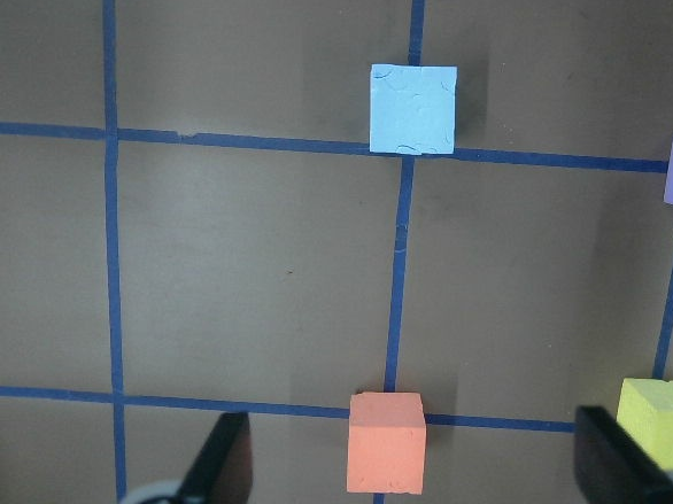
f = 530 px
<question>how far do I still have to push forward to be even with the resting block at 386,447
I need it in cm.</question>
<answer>24.8</answer>
